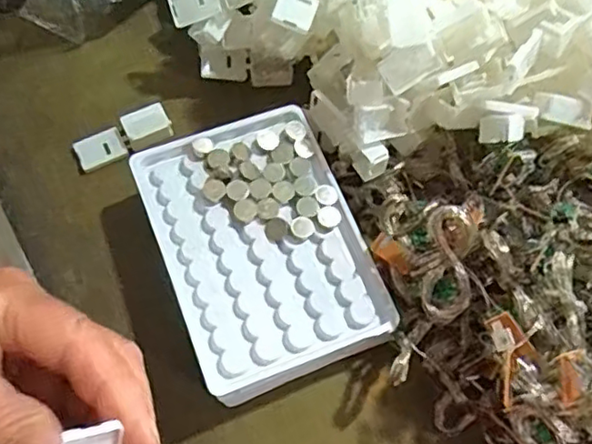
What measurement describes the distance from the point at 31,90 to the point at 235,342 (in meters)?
0.211

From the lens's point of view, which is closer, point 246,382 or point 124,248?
point 246,382

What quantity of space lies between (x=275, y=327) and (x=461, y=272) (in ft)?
0.294

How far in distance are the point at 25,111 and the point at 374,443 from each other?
0.901 feet

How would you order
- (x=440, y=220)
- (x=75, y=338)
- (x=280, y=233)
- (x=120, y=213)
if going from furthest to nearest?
1. (x=120, y=213)
2. (x=280, y=233)
3. (x=440, y=220)
4. (x=75, y=338)

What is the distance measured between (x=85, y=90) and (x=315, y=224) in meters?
0.174

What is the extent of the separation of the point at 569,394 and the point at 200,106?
0.825 feet

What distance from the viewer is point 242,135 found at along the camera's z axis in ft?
1.085

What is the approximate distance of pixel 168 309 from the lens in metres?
0.328

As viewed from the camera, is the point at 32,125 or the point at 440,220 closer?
the point at 440,220

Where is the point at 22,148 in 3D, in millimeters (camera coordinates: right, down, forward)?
(-158, -42, 361)

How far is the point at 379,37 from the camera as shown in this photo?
302 mm

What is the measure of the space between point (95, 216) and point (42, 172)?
42mm

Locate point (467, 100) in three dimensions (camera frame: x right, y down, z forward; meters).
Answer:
(0.083, -0.059, 0.301)

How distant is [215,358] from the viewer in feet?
0.935

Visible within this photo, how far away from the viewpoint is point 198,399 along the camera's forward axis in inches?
12.25

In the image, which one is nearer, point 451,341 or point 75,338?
point 75,338

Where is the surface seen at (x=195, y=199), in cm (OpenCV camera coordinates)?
(-5.1, -1.1, 31.8)

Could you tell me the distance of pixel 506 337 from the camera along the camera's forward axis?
24.2 centimetres

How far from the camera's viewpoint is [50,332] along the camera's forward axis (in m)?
0.224

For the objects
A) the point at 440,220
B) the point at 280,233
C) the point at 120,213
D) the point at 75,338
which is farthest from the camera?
the point at 120,213

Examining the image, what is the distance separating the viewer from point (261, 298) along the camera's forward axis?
0.984ft

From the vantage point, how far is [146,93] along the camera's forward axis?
14.84 inches
